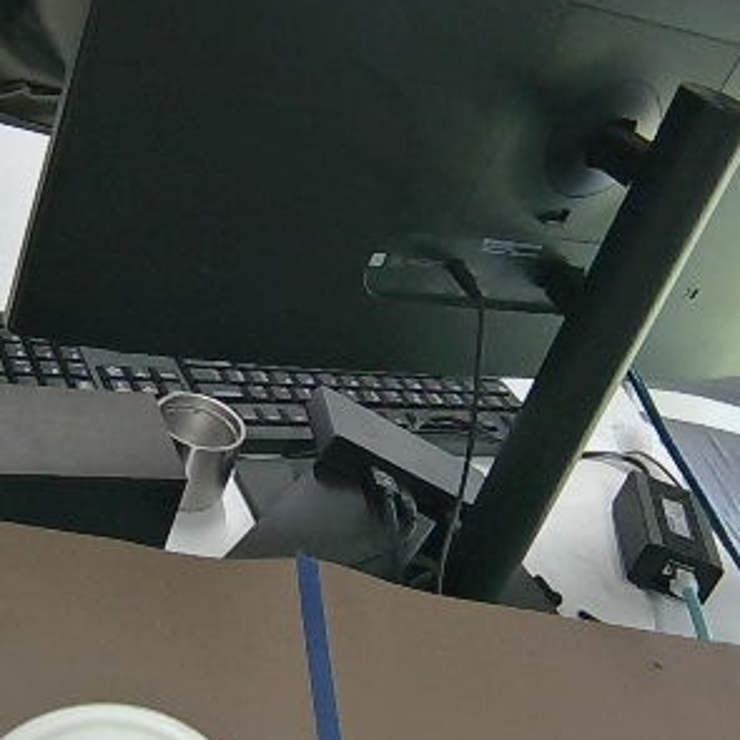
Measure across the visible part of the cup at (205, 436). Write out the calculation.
Physical size ≈ 6.6 cm
Endpoints: (197, 395), (219, 498)
Apparent size = √((219 - 197)² + (498 - 395)²) = 105 px
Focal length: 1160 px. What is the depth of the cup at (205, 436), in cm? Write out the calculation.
Depth = focal length × physical size / apparent size = 1160 × 6.6 / 105 = 72.9 cm
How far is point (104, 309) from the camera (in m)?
0.56
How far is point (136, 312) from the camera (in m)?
0.57
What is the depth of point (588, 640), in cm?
55.2
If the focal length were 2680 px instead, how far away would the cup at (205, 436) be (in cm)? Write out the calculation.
Depth = focal length × physical size / apparent size = 2680 × 6.6 / 105 = 168.5 cm
